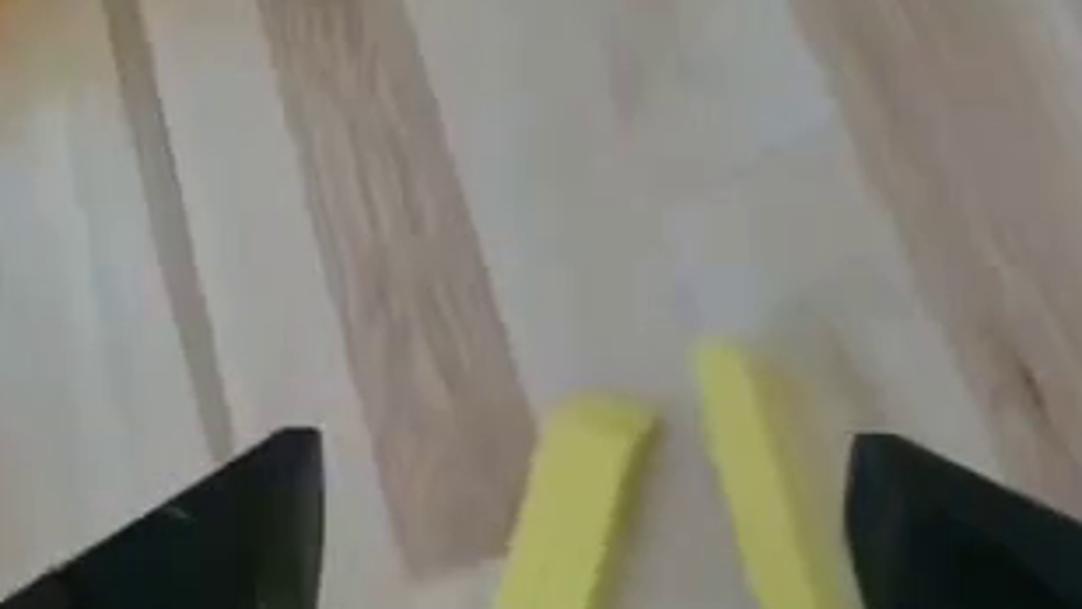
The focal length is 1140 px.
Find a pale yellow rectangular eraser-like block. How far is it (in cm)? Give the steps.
Pixel: (586, 470)
Edge pixels: (515, 521), (616, 549)
Apparent span = sqrt((616 - 515)**2 + (549 - 521)**2) = 105 px
True span ~ 2.3 cm
Depth = focal length * true span / apparent span = 1140 * 2.3 / 105 = 25.0 cm
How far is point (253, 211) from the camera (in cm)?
31.6
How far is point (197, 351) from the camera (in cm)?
31.9
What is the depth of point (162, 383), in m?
0.33
